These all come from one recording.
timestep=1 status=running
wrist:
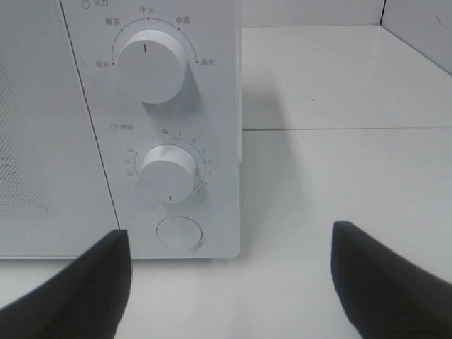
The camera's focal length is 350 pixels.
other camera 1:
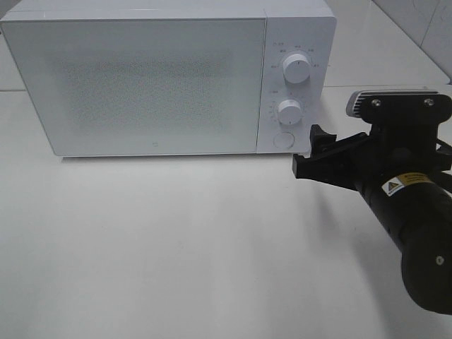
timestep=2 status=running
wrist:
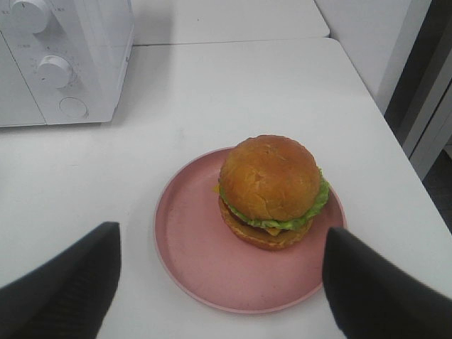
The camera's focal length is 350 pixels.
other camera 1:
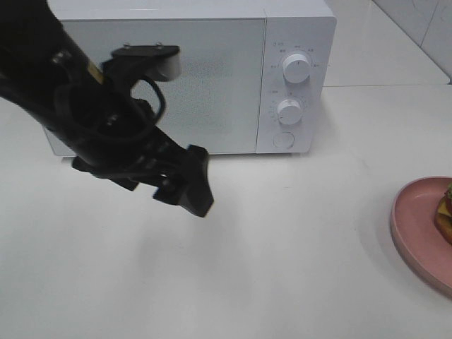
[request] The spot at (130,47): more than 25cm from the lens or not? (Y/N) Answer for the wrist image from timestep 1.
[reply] N.
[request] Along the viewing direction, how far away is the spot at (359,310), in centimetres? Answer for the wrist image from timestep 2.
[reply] Somewhere near 10.5cm.
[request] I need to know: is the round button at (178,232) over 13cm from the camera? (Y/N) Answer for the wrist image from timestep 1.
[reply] Y.
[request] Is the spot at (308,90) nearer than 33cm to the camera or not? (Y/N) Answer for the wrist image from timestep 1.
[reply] N.
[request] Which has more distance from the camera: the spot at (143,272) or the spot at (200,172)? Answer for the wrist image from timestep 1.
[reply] The spot at (143,272) sits farther back.
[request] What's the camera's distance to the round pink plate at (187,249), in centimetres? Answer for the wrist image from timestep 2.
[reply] Maybe 36.6cm.
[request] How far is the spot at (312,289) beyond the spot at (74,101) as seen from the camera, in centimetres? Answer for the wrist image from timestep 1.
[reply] I'd say 7.2cm.
